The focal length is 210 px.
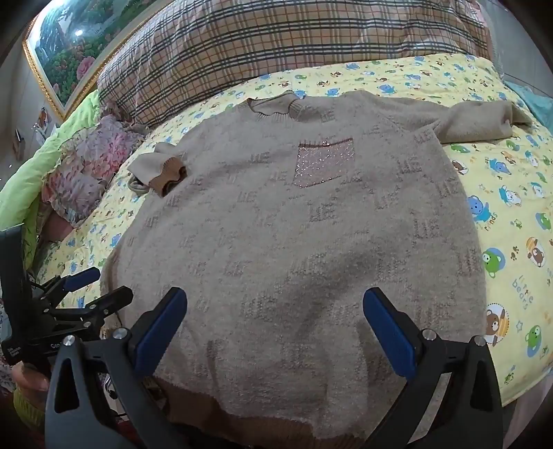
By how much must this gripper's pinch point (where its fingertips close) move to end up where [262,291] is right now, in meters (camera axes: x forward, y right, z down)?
(0.026, -0.010, 0.011)

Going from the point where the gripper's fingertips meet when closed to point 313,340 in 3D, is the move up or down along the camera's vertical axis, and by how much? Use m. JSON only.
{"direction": "down", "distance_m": 0.040}

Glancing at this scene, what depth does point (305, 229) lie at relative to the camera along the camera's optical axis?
196 millimetres

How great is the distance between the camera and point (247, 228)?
22.7 centimetres

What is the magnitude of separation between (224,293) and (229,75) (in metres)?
0.595

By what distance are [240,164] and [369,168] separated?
0.183 metres

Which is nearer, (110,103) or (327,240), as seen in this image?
(327,240)

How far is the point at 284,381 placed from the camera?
117 mm

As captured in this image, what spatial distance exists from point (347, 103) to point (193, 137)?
327 mm

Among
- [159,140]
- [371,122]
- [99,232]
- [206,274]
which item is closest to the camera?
[206,274]

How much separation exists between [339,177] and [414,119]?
0.162m

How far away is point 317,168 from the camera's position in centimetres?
25.0

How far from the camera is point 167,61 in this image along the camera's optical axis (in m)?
0.429

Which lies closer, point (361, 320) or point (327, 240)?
point (361, 320)

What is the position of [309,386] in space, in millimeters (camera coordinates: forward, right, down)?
(112, 23, 105)

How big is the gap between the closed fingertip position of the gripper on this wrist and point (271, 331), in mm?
36

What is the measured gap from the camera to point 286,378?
0.118 m

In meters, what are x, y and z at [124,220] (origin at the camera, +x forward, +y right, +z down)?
(0.364, -0.311, -0.016)

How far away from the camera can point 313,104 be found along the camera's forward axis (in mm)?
337

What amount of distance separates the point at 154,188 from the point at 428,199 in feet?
1.378

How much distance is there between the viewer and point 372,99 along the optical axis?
286 millimetres

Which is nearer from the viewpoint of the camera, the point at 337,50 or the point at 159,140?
the point at 337,50

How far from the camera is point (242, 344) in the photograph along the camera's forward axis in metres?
0.135

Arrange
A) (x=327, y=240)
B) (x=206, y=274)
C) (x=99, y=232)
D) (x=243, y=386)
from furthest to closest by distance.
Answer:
1. (x=99, y=232)
2. (x=206, y=274)
3. (x=327, y=240)
4. (x=243, y=386)

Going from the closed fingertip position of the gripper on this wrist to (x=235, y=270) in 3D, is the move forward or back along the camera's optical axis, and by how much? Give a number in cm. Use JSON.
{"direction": "forward", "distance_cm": 5.6}

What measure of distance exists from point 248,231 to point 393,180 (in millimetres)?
157

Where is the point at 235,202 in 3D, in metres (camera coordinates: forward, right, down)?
(0.262, -0.049, -0.032)
